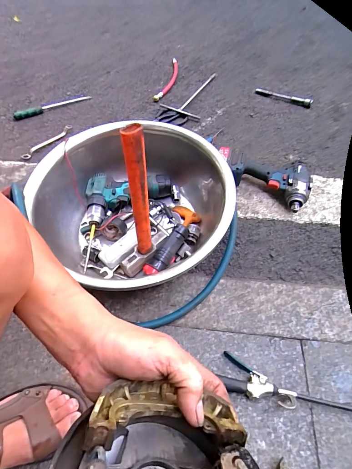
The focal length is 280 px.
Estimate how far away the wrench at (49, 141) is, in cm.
85.4
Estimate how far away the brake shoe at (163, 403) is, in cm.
21.4
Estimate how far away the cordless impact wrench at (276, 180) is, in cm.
70.6
